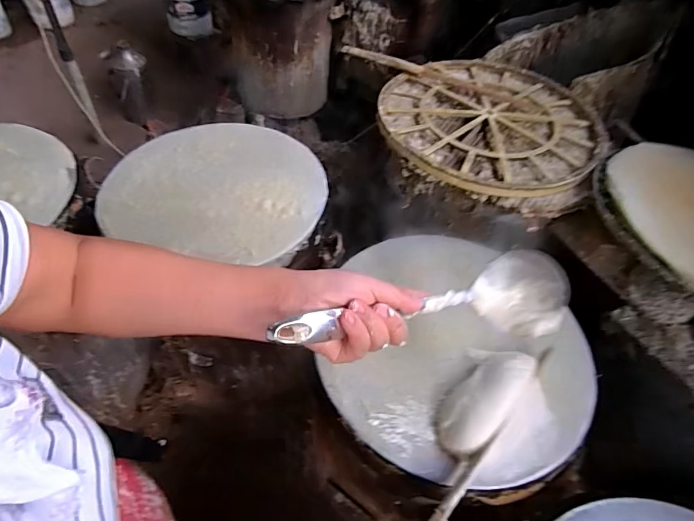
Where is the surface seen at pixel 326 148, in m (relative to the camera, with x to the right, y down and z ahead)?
(-0.092, -0.501, 1.965)

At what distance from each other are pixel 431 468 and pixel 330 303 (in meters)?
0.265

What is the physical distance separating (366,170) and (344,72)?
0.404 meters

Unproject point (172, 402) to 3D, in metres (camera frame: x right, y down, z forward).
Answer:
(-0.485, 0.396, 1.212)

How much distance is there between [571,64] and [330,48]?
2.782ft

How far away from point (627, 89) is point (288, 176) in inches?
32.20

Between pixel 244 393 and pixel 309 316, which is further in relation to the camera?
pixel 244 393

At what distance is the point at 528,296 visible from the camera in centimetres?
48.5

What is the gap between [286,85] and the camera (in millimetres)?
1642

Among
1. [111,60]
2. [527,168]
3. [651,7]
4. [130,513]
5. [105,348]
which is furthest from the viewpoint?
[111,60]

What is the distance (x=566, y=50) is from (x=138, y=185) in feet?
3.914

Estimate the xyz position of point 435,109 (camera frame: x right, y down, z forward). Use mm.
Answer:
(169, -287, 836)

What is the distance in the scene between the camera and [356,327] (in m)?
0.330

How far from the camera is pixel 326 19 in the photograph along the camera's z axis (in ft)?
5.050

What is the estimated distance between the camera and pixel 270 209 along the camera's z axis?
0.711m

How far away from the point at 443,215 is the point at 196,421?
2.979ft

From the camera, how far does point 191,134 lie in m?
0.834

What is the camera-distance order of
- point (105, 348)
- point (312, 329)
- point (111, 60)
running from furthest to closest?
point (111, 60) > point (105, 348) > point (312, 329)

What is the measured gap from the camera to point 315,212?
28.40 inches

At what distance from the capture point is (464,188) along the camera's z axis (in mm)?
697

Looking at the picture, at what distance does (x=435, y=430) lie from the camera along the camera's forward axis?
50.9cm

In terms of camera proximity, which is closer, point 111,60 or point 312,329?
point 312,329

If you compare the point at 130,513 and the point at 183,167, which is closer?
the point at 130,513
